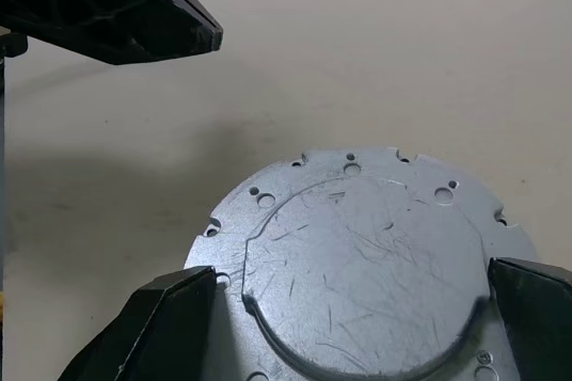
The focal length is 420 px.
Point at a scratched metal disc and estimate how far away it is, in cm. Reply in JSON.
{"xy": [359, 295], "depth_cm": 9.2}
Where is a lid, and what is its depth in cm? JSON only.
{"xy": [359, 317], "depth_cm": 8.9}
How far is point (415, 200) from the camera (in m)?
0.105
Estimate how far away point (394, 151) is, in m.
0.115
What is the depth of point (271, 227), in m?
0.104
